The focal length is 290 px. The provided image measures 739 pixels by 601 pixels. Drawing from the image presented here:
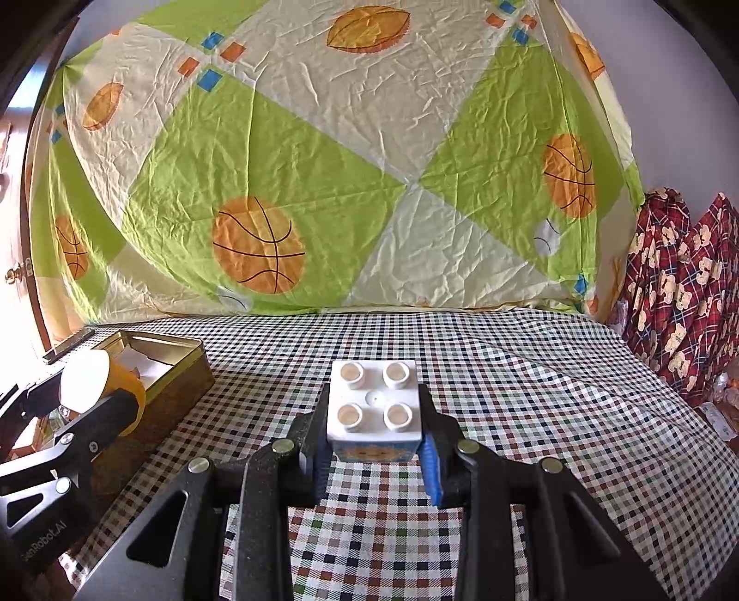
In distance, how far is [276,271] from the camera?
16.54 inches

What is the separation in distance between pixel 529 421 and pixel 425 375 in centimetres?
12.7

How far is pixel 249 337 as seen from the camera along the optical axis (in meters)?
0.40

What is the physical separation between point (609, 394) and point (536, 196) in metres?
0.34

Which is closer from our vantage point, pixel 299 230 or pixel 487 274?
pixel 299 230

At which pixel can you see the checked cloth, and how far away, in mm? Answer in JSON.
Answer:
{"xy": [530, 397], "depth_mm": 259}

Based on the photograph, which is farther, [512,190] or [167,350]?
[512,190]

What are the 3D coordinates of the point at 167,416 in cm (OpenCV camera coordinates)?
(-19.7, 9.4, 20.8)

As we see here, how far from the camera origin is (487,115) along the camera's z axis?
343 millimetres

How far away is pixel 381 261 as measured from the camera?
428 mm

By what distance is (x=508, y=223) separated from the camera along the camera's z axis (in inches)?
16.13

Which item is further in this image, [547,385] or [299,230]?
[299,230]

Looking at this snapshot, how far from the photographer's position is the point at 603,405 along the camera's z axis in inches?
8.79

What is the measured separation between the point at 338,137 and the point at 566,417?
45.5cm

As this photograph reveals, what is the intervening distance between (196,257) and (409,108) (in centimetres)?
41.5

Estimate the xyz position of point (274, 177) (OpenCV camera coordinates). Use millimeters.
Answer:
(-146, -209, 367)

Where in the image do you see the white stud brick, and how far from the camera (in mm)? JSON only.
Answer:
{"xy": [374, 407], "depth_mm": 93}

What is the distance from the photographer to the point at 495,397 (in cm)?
26.6

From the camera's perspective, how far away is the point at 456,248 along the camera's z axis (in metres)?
0.42
